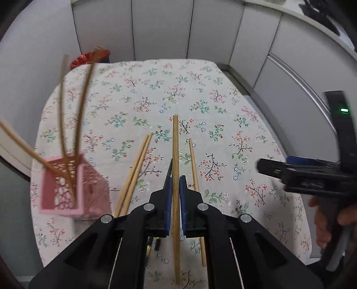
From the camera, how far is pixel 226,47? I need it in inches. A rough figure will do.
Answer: 34 in
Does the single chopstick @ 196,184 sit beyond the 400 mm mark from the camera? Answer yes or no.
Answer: no
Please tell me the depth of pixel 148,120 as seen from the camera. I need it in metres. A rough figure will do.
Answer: 0.29 m
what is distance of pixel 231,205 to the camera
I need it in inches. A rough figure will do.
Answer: 8 in
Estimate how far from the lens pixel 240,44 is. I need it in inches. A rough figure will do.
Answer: 30 in
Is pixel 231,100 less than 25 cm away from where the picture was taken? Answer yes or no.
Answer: no
